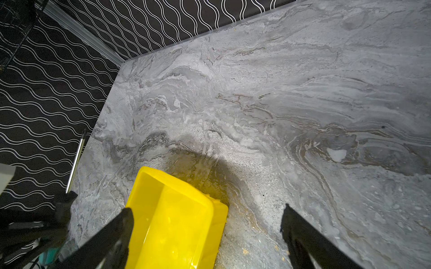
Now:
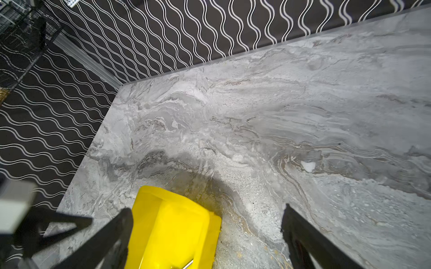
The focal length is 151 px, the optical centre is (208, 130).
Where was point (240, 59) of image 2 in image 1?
[254, 22]
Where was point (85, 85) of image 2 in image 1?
[86, 62]
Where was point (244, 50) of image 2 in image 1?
[259, 12]
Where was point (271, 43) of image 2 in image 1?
[294, 0]
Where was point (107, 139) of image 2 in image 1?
[110, 119]
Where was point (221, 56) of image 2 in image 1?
[230, 21]
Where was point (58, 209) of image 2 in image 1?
[68, 187]
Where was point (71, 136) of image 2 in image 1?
[76, 116]
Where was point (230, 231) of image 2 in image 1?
[235, 225]
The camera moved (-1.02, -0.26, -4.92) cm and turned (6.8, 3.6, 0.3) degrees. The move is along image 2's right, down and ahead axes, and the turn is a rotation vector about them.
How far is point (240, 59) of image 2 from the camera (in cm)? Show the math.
Match in image 1: (254, 22)
Lens distortion: small, but non-square pixels can throw off triangulation
Depth by eye ≈ 46.8 cm
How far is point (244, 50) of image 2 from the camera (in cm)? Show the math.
Match in image 1: (259, 12)
Lens distortion: small, but non-square pixels can throw off triangulation
Depth by eye ≈ 50.0 cm
